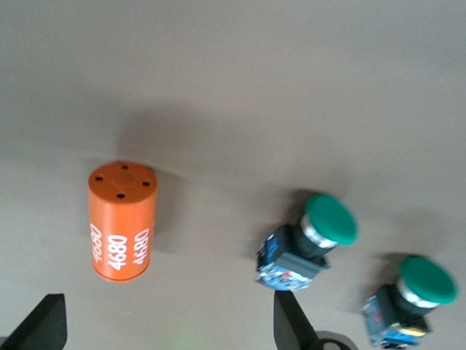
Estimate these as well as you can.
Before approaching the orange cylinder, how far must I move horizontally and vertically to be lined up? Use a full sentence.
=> In the plane normal to the approach direction, the tool must move to align with the orange cylinder by 37mm to the left and 20mm up.
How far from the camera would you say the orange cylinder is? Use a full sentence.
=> Relative to the camera, the orange cylinder sits at a depth of 230mm.
